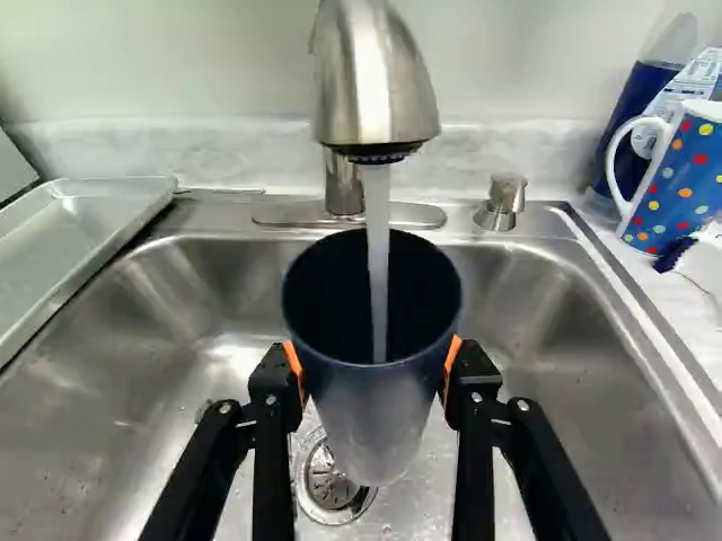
Operator: How much distance lies between the faucet at (377, 83) and the metal tray at (85, 242), point to point? Report lengths in mm.
Robot: Around 412 mm
Operator: Length of the straight line joining the point at (221, 67) and the sink at (170, 327)? Report lengths in mm.
Robot: Around 350 mm
Operator: distance from camera to the faucet at (377, 83)? Report lengths in mm.
Robot: Around 92 mm
Operator: From the camera's viewpoint, is the point at (645, 354) closer in than the sink at (170, 327)?
Robot: Yes
Operator: Camera distance of the metal tray at (85, 242)? Report lengths in mm.
Robot: Around 315 mm
Operator: what depth is the point at (445, 182) at
Report lengths in mm.
Robot: Around 393 mm
Operator: What distance is the point at (654, 23) from the camera at? Report lengths in mm.
Robot: Around 268 mm
Operator: Give the depth of the point at (94, 528) relative to the camera. Report lengths in mm.
Robot: Around 265 mm
